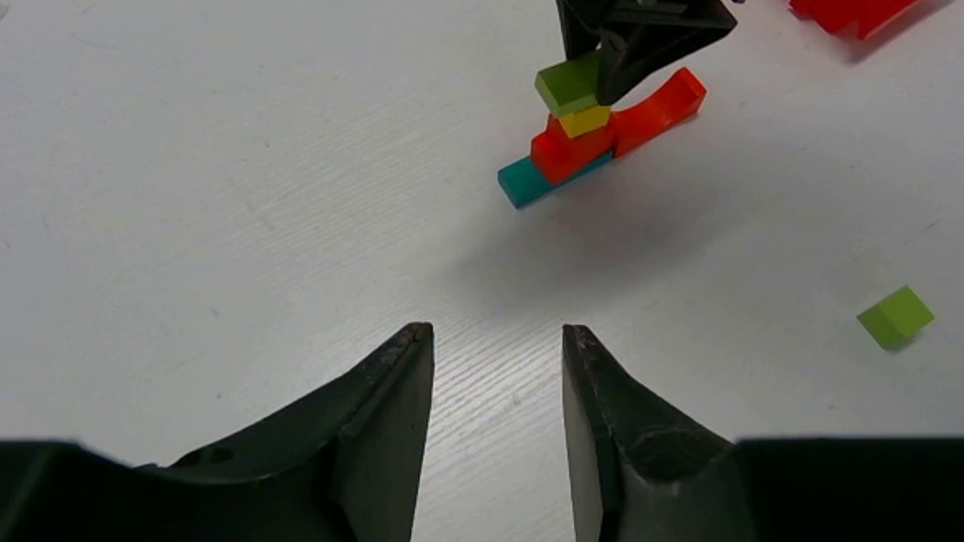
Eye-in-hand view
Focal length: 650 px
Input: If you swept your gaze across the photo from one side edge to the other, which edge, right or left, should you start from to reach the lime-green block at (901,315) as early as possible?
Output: right
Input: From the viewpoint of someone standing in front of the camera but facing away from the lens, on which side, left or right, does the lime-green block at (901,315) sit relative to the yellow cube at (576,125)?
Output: right
